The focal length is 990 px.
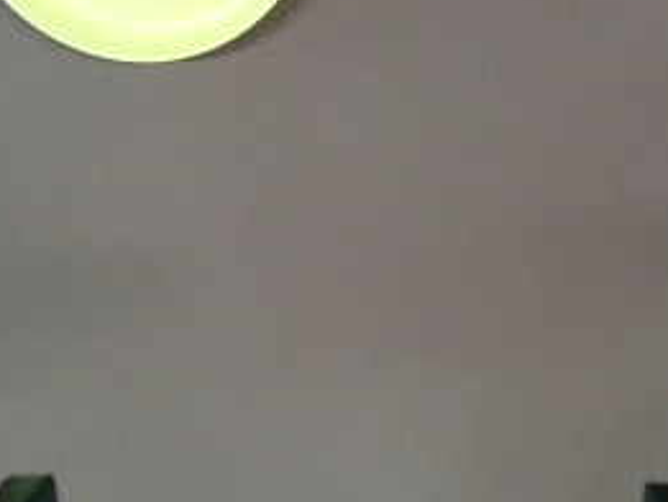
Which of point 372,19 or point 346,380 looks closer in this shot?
point 372,19

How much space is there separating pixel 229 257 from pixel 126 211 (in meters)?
0.062

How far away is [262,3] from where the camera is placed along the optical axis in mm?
493

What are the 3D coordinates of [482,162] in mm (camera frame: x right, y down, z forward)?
(80, -48, 525)

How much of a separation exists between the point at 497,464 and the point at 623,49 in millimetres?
257

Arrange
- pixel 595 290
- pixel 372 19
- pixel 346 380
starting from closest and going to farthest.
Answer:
pixel 372 19
pixel 595 290
pixel 346 380

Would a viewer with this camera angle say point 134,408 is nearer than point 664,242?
No

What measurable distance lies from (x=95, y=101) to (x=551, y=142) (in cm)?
24.5

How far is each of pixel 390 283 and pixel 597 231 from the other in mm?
118

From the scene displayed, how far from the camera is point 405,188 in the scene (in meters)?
0.536

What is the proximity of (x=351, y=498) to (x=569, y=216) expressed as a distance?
0.727 ft

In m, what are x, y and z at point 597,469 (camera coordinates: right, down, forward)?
(0.157, 0.129, 0.591)

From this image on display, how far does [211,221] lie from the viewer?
558 mm

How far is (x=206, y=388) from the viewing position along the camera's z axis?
0.600 meters

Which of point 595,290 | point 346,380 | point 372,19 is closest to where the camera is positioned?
point 372,19

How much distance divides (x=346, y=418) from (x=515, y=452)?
10.2 centimetres

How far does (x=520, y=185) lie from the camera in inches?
20.76

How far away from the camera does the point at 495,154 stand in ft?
1.714

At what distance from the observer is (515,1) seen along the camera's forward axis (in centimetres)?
48.9

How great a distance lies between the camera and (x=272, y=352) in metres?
0.585

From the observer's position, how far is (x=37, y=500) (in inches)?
5.92

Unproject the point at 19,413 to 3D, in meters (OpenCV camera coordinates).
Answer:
(-0.186, 0.095, 0.622)
